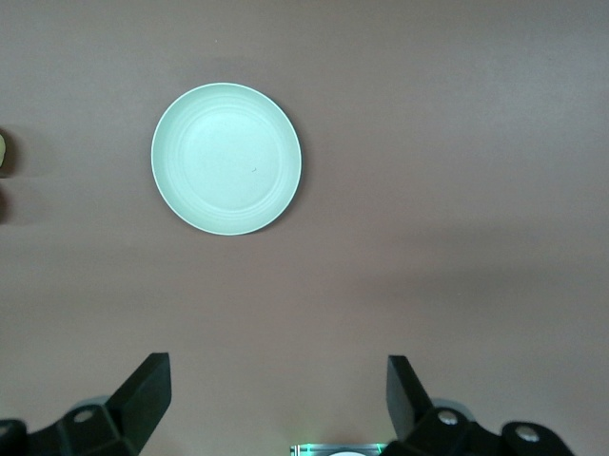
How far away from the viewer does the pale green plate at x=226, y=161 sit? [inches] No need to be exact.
22
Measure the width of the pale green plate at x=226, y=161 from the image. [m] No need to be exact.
0.23
